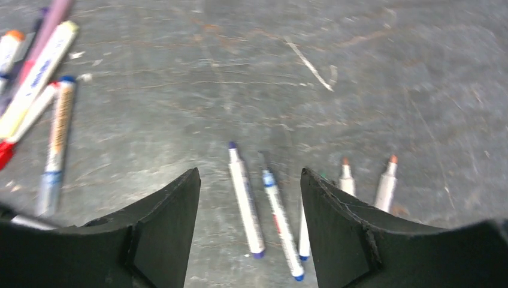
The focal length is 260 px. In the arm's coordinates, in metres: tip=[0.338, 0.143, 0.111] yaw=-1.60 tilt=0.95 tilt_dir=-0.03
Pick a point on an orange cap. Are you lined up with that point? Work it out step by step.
Orange cap: at (13, 33)
Spot straight below the gripper: (250, 168)
Error right in the picture ≈ -0.230 m
Error up in the picture ≈ 0.130 m
Picture right, in the arm's axes = (cos(yaw), sin(yaw)) = (cos(-1.60), sin(-1.60)) = (-0.029, -1.000)
Picture up, in the arm's axes = (-sin(yaw), cos(yaw)) = (1.000, -0.029)
Move = error right · picture right + error up · picture up = -0.230 · (-0.029, -1.000) + 0.130 · (1.000, -0.029) = (0.137, 0.226) m
Target = tip + move = (0.338, 0.143) + (0.137, 0.226) = (0.475, 0.369) m
Distance to move = √(0.137² + 0.226²) = 0.264 m
Lined up (within 0.02 m)? 0.264 ≥ 0.02, so no
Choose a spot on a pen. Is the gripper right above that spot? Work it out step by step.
Pen: at (51, 176)
Spot straight below the gripper: (250, 168)
Error right in the picture ≈ -0.187 m
Error up in the picture ≈ -0.007 m
Picture right, in the arm's axes = (cos(yaw), sin(yaw)) = (cos(-1.60), sin(-1.60)) = (-0.029, -1.000)
Picture up, in the arm's axes = (-sin(yaw), cos(yaw)) = (1.000, -0.029)
Move = error right · picture right + error up · picture up = -0.187 · (-0.029, -1.000) + (-0.007) · (1.000, -0.029) = (-0.002, 0.187) m
Target = tip + move = (0.338, 0.143) + (-0.002, 0.187) = (0.336, 0.330) m
Distance to move = √((-0.002)² + 0.187²) = 0.187 m
Lined up (within 0.02 m)? 0.187 ≥ 0.02, so no
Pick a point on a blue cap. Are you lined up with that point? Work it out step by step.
Blue cap: at (67, 78)
Spot straight below the gripper: (250, 168)
Error right in the picture ≈ -0.178 m
Error up in the picture ≈ 0.087 m
Picture right, in the arm's axes = (cos(yaw), sin(yaw)) = (cos(-1.60), sin(-1.60)) = (-0.029, -1.000)
Picture up, in the arm's axes = (-sin(yaw), cos(yaw)) = (1.000, -0.029)
Move = error right · picture right + error up · picture up = -0.178 · (-0.029, -1.000) + 0.087 · (1.000, -0.029) = (0.092, 0.175) m
Target = tip + move = (0.338, 0.143) + (0.092, 0.175) = (0.430, 0.318) m
Distance to move = √(0.092² + 0.175²) = 0.198 m
Lined up (within 0.02 m)? 0.198 ≥ 0.02, so no
